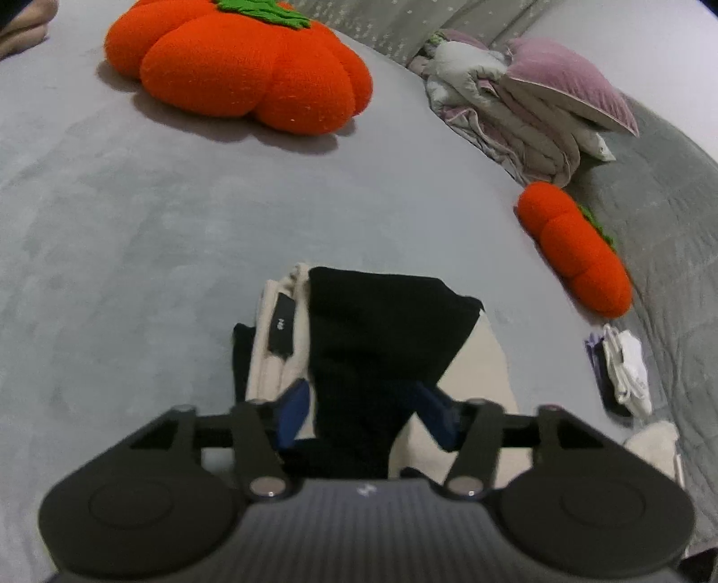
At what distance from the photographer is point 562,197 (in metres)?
0.626

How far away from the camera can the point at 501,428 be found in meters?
0.081

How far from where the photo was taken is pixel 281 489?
61 millimetres

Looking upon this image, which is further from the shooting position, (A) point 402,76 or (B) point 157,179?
(A) point 402,76

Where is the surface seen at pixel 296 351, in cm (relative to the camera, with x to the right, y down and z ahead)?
(-3.5, 2.1, 16.6)

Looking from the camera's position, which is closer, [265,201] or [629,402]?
[265,201]

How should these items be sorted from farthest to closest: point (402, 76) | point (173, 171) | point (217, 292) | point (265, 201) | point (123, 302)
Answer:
point (402, 76)
point (265, 201)
point (173, 171)
point (217, 292)
point (123, 302)

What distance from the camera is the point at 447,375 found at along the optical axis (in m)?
0.186

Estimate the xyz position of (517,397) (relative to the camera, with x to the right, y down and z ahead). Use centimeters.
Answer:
(16.2, 9.5, 32.7)

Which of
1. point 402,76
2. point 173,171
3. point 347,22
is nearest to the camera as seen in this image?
point 173,171

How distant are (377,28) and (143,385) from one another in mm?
2371

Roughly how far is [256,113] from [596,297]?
0.686 metres

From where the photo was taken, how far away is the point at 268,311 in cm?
17.7

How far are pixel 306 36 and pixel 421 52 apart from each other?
2034 millimetres

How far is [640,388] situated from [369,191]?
21.50 inches

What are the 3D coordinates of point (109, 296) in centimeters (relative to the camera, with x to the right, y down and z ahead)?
(-14.9, -0.8, 15.3)

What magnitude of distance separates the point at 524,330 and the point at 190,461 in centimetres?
43.5

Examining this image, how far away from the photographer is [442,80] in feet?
2.893

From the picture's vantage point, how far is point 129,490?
0.166 feet

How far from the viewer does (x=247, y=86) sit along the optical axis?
25.1cm

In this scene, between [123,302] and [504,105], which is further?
[504,105]

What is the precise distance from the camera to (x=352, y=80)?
1.175 ft

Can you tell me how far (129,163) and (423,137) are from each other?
1.862 ft
